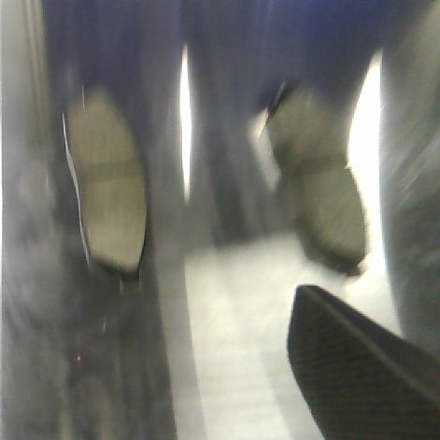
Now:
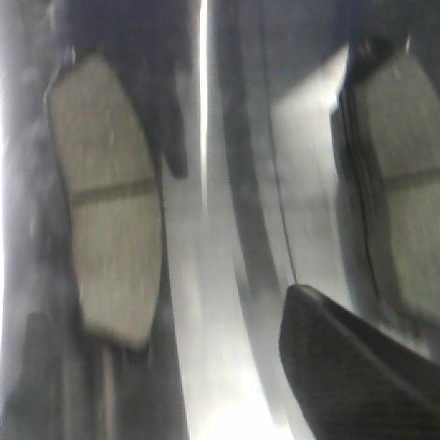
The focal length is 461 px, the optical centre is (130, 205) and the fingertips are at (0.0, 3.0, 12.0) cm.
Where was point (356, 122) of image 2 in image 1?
[277, 134]
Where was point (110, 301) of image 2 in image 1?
[110, 239]
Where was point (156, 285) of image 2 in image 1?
[143, 230]
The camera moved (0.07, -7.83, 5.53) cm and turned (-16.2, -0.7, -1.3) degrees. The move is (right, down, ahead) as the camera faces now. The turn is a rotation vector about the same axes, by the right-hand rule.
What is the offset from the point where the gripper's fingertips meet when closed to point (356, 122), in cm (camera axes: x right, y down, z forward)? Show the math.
Match in image 1: (277, 134)
Lens distortion: small
With the camera's turn undone = (277, 134) rotated by (16.2, 0.7, 1.3) degrees = (300, -6)
Shift in y = -6 - 122 = -128 px
Pixels from centre = -6 - 205 = -211 px
Depth = (focal length * move down - pixels from centre * move ahead) / shift = (461 * (-7.83) - (-211) * 5.53) / (-128) = (-3609.63 - (-1166.83)) / (-128) = -2442.8 / (-128) = 19.1 cm
Right of the camera = (x - centre x) * depth / focal length = (356 - 130) * 19.1 / 461 = 9.4 cm
Down from the camera = (y - centre y) * depth / focal length = (122 - 205) * 19.1 / 461 = -3.4 cm
Offset = (right, down, depth) - fingertips = (9.4, -3.4, 19.1) - (0.0, 3.0, 12.0) = (9.4, -6.4, 7.1) cm
Would closing now pinch that exact spot? no
